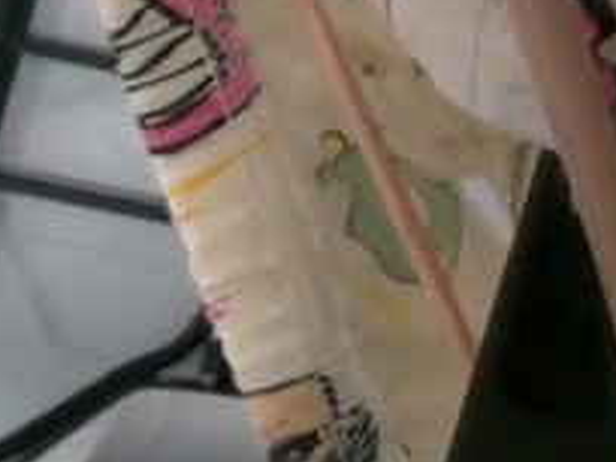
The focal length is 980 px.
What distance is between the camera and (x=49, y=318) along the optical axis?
1092 mm

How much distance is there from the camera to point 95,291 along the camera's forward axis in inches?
42.76

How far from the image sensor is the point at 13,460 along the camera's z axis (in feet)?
3.572

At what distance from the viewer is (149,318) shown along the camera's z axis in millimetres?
1080

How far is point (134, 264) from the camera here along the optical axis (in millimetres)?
1081

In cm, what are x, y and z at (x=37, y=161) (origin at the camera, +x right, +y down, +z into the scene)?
(-26.8, -7.5, 109.3)

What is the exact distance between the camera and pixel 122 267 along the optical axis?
1082mm

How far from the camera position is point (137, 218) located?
1.079m

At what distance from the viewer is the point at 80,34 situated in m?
1.085

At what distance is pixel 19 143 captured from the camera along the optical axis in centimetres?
109.4
